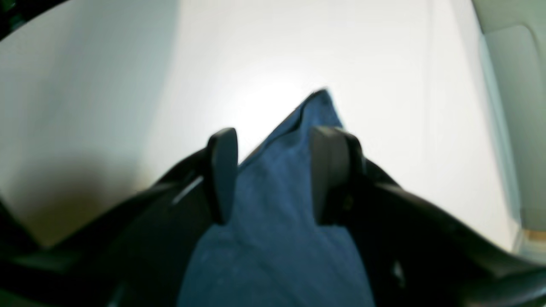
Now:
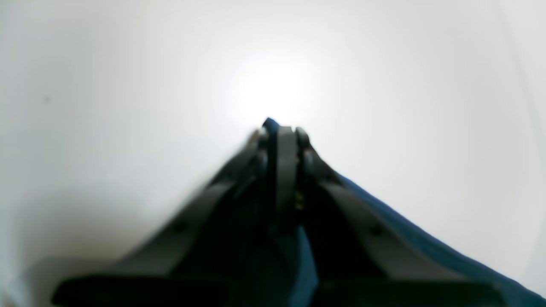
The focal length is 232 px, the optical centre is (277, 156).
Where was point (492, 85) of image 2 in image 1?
[413, 148]
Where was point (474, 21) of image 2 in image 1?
[412, 120]
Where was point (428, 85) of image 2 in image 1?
[391, 138]
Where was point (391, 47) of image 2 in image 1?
[383, 118]
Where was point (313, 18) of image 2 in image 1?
[361, 95]
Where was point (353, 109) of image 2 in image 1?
[365, 136]
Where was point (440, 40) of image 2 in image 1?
[399, 122]
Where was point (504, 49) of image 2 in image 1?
[420, 136]
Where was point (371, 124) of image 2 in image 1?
[370, 145]
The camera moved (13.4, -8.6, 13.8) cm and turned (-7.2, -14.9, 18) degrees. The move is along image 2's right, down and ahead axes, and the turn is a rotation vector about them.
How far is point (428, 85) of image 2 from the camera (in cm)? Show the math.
Same point in image 1: (391, 138)
Lens distortion: small
With the camera's turn undone = (391, 138) rotated by (7.2, 14.9, -18) degrees = (464, 49)
Disparity in x = 464 − 428 = 36 px
Pixels from centre = 464 − 277 = 187 px
Depth = (focal length × move right − pixels from centre × move ahead) / disparity = (232 × 13.4 − 187 × 13.8) / 36 = (3108.8 − 2580.6) / 36 = 528.2 / 36 = 14.7 cm
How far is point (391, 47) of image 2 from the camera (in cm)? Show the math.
Same point in image 1: (383, 118)
Lens distortion: small
With the camera's turn undone = (383, 118) rotated by (7.2, 14.9, -18) degrees = (446, 29)
Disparity in x = 446 − 391 = 55 px
Pixels from centre = 446 − 277 = 169 px
Depth = (focal length × move right − pixels from centre × move ahead) / disparity = (232 × 13.4 − 169 × 13.8) / 55 = (3108.8 − 2332.2) / 55 = 776.6 / 55 = 14.1 cm
